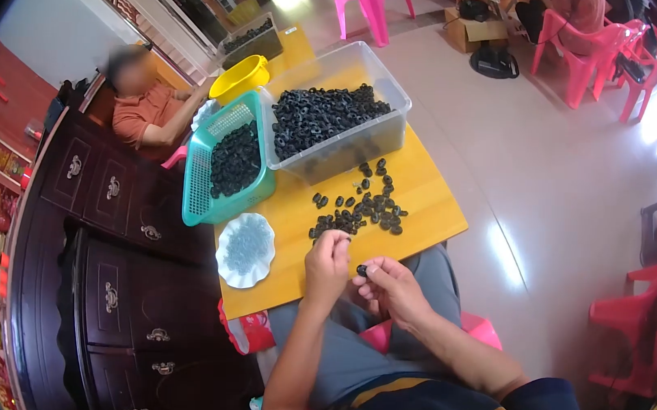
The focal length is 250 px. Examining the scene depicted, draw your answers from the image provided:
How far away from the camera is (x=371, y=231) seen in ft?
1.629

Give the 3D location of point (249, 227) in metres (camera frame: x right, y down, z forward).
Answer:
(-0.195, 0.055, 0.596)

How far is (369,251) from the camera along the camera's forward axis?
1.567ft

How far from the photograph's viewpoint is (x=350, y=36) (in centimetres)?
157.0

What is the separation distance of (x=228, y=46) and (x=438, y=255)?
1.247 metres

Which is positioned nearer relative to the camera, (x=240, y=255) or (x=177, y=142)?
(x=240, y=255)

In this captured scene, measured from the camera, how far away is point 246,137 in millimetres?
733

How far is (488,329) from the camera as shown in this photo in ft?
1.107

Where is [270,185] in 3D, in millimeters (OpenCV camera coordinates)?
(-143, -50, 612)

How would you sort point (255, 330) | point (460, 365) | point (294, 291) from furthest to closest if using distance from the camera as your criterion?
point (255, 330) > point (294, 291) > point (460, 365)

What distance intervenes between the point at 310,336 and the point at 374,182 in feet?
1.097

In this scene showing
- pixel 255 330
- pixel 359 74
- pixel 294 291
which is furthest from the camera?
pixel 255 330

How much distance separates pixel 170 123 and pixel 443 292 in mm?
1106

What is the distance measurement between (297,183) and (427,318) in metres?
0.430

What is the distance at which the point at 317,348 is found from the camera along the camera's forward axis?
38.4cm

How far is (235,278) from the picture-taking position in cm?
56.0

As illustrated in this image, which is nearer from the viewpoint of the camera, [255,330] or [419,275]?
[419,275]

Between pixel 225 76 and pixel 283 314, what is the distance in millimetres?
833

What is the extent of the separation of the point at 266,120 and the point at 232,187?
0.246 m

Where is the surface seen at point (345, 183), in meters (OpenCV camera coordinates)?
(0.037, -0.047, 0.557)

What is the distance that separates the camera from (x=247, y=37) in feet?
3.058

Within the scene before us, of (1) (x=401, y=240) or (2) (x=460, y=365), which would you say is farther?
(1) (x=401, y=240)

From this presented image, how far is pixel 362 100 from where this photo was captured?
0.624 metres
